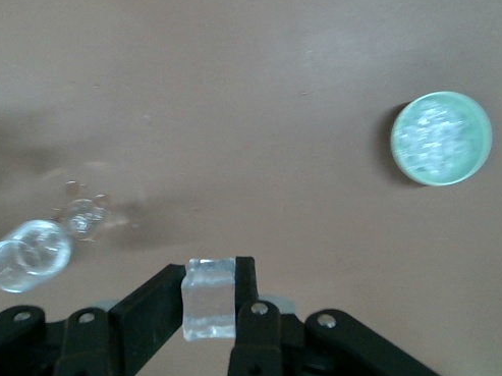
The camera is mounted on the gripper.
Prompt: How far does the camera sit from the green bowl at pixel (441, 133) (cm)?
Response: Approximately 56.8 centimeters.

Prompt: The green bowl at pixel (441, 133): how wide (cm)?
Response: It's about 14.2 centimeters across.

